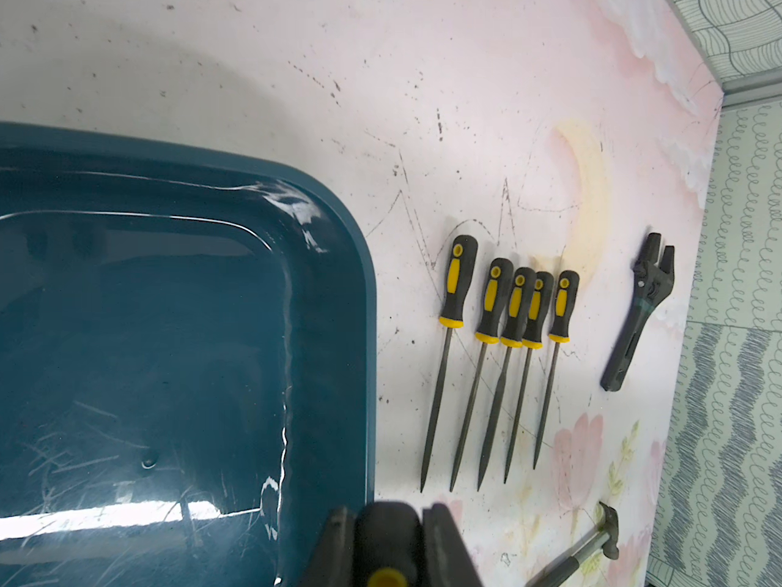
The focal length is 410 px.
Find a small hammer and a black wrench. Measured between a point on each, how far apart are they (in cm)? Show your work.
Small hammer: at (569, 567), depth ≈ 43.3 cm
Black wrench: at (641, 308), depth ≈ 47.9 cm
Offset across the image ≈ 27.4 cm
Depth offset = 47.9 − 43.3 = 4.6 cm
Distance = √(offset across the image² + depth offset²) = √(27.4² + 4.6²) = 27.8 cm
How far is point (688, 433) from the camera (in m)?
0.647
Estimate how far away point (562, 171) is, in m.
0.378
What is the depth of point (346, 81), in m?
0.239
